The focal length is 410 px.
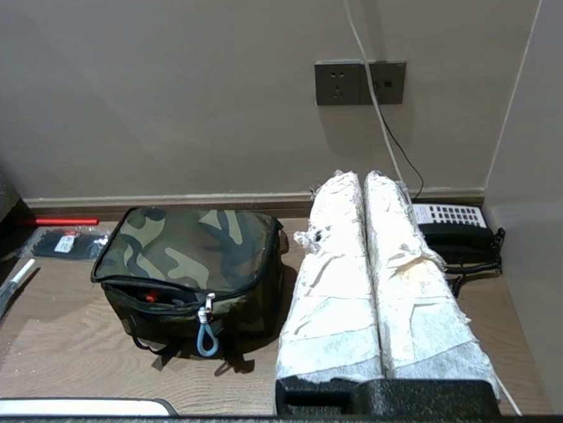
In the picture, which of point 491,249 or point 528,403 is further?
point 491,249

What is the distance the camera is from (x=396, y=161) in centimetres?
91.6

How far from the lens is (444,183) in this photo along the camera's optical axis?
3.119 ft

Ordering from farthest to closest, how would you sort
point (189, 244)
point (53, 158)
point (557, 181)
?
point (53, 158), point (189, 244), point (557, 181)

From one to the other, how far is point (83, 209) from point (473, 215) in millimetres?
987

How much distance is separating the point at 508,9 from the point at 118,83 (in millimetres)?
744

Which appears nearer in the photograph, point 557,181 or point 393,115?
point 557,181

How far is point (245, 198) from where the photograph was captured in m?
1.03

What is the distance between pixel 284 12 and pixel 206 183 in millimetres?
453

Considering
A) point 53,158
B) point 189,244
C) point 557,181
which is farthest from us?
point 53,158

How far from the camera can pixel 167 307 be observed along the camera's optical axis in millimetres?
721

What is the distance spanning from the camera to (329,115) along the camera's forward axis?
84.9 centimetres

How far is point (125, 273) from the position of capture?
751 mm

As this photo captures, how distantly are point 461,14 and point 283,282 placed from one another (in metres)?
0.63

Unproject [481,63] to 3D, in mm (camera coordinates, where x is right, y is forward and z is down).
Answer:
(382, 736, -284)

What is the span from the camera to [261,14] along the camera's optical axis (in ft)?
2.36

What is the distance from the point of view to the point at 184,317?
0.72 m

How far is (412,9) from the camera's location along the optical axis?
26.92 inches

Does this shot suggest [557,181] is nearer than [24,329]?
Yes

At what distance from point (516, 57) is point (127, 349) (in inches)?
37.35

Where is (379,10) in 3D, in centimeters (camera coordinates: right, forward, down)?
(17.1, 69.2, -35.0)

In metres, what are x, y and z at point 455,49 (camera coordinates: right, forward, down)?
(0.325, 0.724, -0.303)

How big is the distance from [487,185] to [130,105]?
82.3 cm
